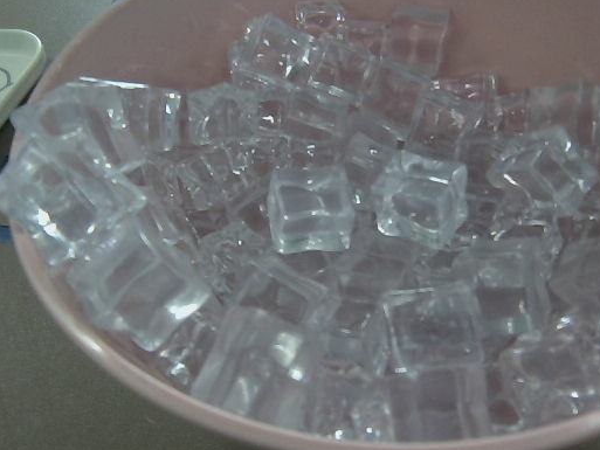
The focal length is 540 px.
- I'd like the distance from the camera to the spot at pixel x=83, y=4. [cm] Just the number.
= 38.5
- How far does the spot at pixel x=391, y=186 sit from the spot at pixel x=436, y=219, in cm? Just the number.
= 1.9
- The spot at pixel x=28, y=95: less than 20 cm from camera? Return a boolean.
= False
